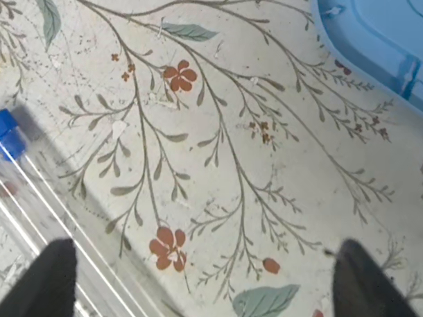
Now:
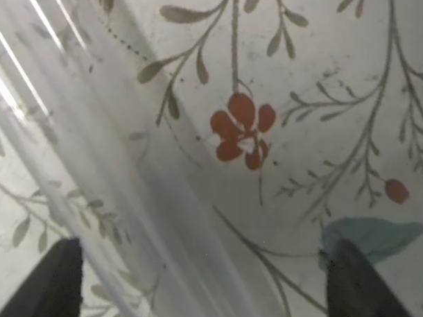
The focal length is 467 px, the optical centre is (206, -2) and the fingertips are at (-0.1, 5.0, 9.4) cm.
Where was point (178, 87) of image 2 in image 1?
[127, 231]
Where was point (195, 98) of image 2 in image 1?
[137, 235]
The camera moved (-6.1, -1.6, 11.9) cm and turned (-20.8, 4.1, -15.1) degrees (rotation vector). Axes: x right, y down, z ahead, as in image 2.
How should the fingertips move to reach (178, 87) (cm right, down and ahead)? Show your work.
Match in image 1: (127, 231)
Lens distortion: small
Without the rotation = (127, 231) rotated by (20.8, -4.1, 15.1) degrees = (69, 19)
Shift in x = 69 - 178 = -109 px
Pixels from centre = 69 - 206 = -137 px
Depth = (focal length * move right - pixels from centre * move ahead) / shift = (467 * (-6.1) - (-137) * 11.9) / (-109) = (-2848.7 - (-1630.3)) / (-109) = -1218.4 / (-109) = 11.2 cm
Right of the camera = (x - centre x) * depth / focal length = (178 - 206) * 11.2 / 467 = -0.7 cm
Down from the camera = (y - centre y) * depth / focal length = (87 - (-2)) * 11.2 / 467 = 2.1 cm
From the fingertips = (right, down, depth) - fingertips = (-0.7, 2.1, 11.2) - (-0.1, 5.0, 9.4) = (-0.6, -2.9, 1.8) cm
Between the fingers? no
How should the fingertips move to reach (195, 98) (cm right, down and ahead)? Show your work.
Match in image 1: (137, 235)
Lens distortion: small
Without the rotation = (137, 235) rotated by (20.8, -4.1, 15.1) degrees = (77, 24)
Shift in x = 77 - 195 = -118 px
Pixels from centre = 77 - 206 = -129 px
Depth = (focal length * move right - pixels from centre * move ahead) / shift = (467 * (-6.1) - (-129) * 11.9) / (-118) = (-2848.7 - (-1535.1)) / (-118) = -1313.6 / (-118) = 11.1 cm
Right of the camera ≈ -0.3 cm
Down from the camera ≈ 2.2 cm
From the fingertips = (right, down, depth) - fingertips = (-0.3, 2.2, 11.1) - (-0.1, 5.0, 9.4) = (-0.2, -2.8, 1.7) cm
Between the fingers? no
